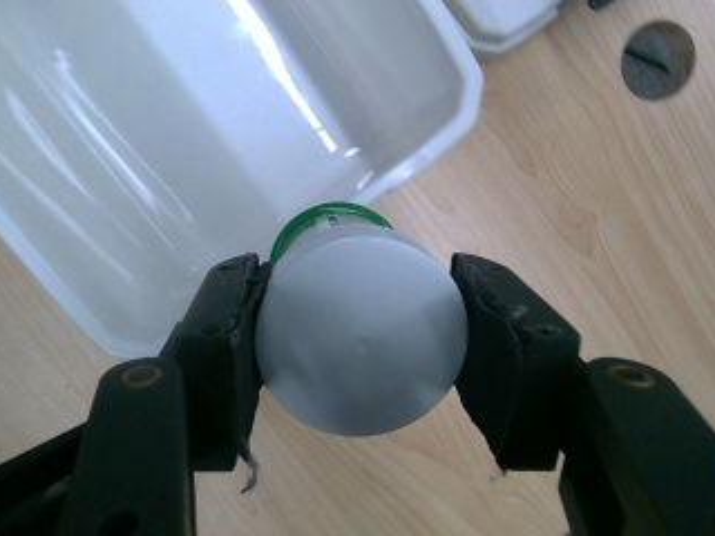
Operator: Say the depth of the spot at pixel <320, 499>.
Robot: about 33.5 cm
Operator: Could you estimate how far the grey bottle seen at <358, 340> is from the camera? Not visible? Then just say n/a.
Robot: about 8.8 cm
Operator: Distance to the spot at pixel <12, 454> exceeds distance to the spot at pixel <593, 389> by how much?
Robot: about 22.9 cm
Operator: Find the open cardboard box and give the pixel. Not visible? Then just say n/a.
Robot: n/a
